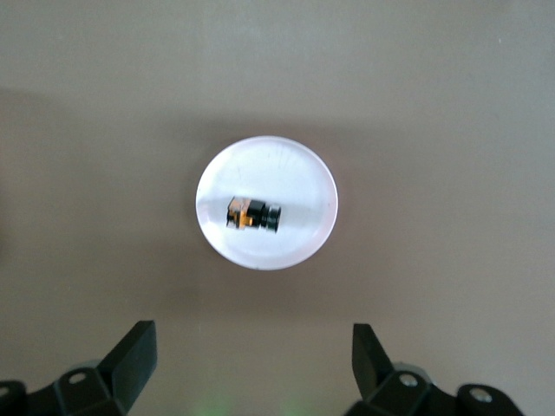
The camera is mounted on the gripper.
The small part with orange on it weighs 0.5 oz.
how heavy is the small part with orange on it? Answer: 0.5 oz
What is the depth value of point [518, 365]? Answer: About 58.0 cm
Estimate the distance between the camera and the spot @ [253, 214]. Answer: About 42.1 cm
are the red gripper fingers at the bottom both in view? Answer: both in view, but they're black
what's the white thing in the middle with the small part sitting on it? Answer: a plate
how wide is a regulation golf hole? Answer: 4.25 inches
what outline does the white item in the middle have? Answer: It's round.
For this image, determine the depth of the spot @ [286, 169]. Answer: About 43.8 cm
